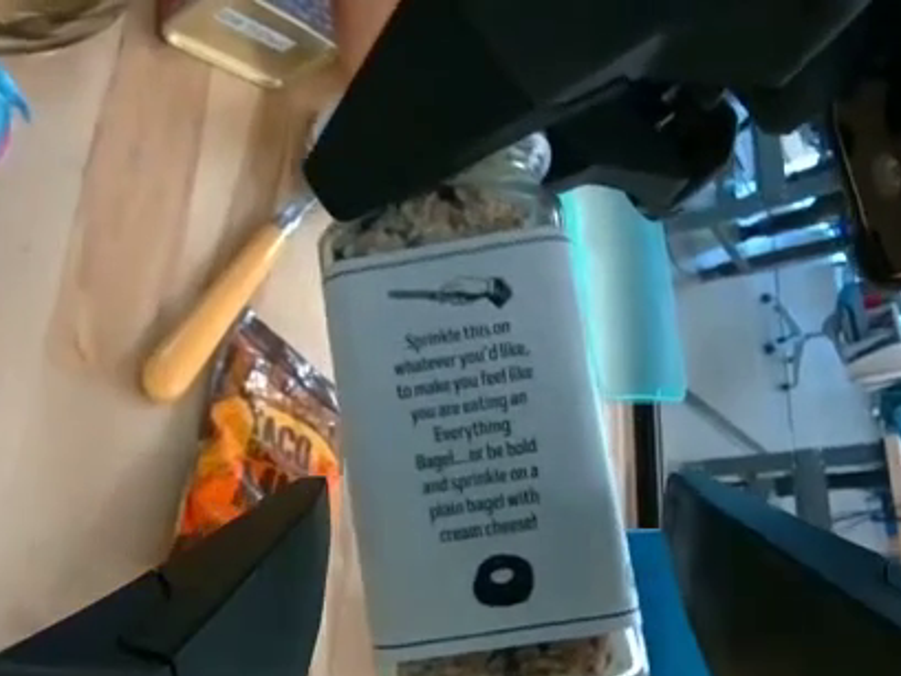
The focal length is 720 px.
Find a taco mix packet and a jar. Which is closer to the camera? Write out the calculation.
Taco mix packet: at (269, 419), depth ≈ 30.2 cm
Jar: at (481, 492), depth ≈ 11.0 cm
Comparison: 11.0 < 30.2
Closer to the camera: jar
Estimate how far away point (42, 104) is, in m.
0.249
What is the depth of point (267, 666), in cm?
7.8
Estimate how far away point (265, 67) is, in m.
0.324
